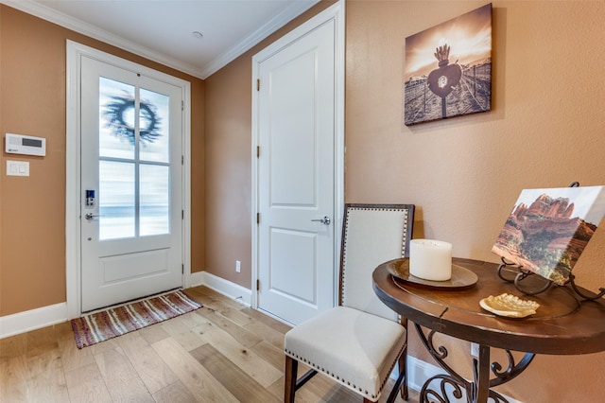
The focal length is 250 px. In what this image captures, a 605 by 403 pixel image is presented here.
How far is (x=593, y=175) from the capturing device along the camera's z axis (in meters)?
1.00

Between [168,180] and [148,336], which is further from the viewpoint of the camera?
[168,180]

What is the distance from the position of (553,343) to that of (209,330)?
2.10 m

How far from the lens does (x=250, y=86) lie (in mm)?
2469

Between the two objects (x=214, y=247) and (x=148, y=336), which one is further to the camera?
(x=214, y=247)

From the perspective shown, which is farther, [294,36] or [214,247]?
[214,247]

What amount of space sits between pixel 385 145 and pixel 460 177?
464mm

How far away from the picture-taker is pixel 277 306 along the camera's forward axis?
2.21 meters

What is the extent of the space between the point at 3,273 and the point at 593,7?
150 inches

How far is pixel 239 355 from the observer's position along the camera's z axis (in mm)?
1720

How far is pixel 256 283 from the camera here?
7.86 feet

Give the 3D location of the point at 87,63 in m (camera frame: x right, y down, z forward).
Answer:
(-1.96, -1.25, 2.29)

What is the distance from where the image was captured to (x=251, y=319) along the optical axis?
221cm

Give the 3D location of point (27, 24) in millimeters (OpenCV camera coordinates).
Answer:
(-2197, -1418, 2010)

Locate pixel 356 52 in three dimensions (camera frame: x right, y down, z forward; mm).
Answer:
(367, -1004, 1694)

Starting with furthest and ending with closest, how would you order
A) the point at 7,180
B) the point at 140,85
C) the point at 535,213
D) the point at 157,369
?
the point at 140,85 > the point at 7,180 > the point at 157,369 > the point at 535,213

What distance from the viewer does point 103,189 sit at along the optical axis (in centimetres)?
236

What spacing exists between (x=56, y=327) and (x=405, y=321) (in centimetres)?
269

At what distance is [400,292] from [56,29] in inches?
128

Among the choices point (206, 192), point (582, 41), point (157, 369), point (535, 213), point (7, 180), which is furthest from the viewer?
point (206, 192)

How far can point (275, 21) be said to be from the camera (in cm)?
215

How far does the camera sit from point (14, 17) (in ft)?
6.40

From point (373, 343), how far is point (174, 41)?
3014 mm
